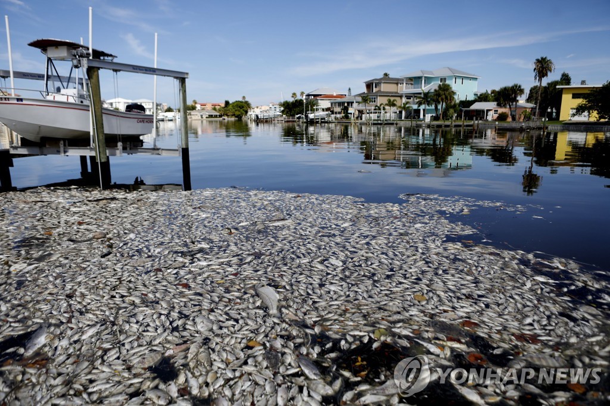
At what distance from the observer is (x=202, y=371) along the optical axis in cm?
496

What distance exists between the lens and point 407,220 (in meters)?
12.0

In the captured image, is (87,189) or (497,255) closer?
(497,255)

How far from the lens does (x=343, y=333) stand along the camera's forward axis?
5844mm

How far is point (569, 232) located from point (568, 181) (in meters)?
10.5

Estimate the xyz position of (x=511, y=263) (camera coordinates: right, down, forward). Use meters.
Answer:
(4.69, 1.37, 8.44)

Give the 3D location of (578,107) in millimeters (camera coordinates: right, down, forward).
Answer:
(48460, -16927, 65688)

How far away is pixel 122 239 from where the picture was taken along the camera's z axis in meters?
10.1

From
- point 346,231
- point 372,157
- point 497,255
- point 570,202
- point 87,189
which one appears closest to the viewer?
point 497,255

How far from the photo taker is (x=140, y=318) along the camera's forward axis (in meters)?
6.14

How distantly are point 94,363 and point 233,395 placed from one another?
2.06 meters

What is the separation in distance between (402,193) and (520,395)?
1230 centimetres

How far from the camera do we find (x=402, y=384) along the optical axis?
4801mm

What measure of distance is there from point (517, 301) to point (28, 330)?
8.26 meters

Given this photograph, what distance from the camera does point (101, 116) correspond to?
57.1 ft

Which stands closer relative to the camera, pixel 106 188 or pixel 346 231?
pixel 346 231

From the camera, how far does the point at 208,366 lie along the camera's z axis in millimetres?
5047

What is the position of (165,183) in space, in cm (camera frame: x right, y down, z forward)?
(-753, -104, 2000)

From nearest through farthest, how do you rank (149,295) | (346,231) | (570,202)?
1. (149,295)
2. (346,231)
3. (570,202)

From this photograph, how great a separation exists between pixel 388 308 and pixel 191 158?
28641 millimetres

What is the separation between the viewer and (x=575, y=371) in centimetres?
501

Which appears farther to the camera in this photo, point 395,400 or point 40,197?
point 40,197

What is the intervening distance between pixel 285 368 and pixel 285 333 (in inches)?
32.6
